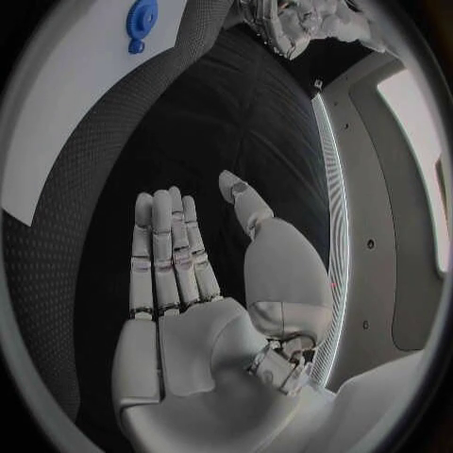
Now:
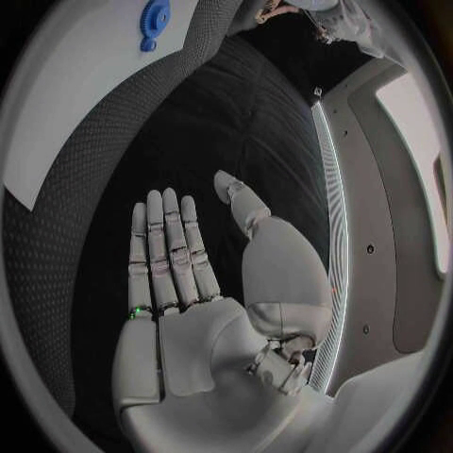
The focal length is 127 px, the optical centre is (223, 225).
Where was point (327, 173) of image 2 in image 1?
[327, 168]
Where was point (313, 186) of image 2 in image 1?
[314, 181]
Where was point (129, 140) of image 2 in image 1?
[123, 142]
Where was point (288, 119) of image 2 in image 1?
[288, 113]
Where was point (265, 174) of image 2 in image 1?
[265, 169]
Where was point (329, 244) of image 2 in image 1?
[330, 240]
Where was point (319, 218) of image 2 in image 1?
[319, 213]
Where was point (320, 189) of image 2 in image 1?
[321, 184]
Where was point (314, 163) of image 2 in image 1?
[315, 158]
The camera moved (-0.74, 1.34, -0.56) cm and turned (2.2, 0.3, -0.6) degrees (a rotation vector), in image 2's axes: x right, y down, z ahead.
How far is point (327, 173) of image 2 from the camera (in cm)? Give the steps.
In image 1: (327, 168)
Lens distortion: too large to triangulate
Depth ≈ 149.9 cm
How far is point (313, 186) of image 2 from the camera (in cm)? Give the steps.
In image 1: (314, 181)
Lens distortion: too large to triangulate
Depth ≈ 124.0 cm
